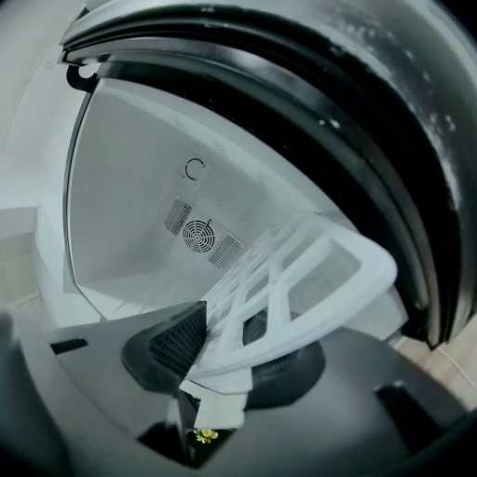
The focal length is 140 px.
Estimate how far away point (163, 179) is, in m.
0.27
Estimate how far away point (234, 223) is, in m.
0.29
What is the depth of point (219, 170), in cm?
26.4
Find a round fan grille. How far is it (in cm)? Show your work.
Position in the image: (198, 236)
Opposite edges: (198, 220), (198, 252)
Apparent size = 252 − 220 = 32 px
Physical size ≈ 7.7 cm
Distance from the camera = focal length × physical size / apparent size = 140 × 7.7 / 32 = 33.7 cm
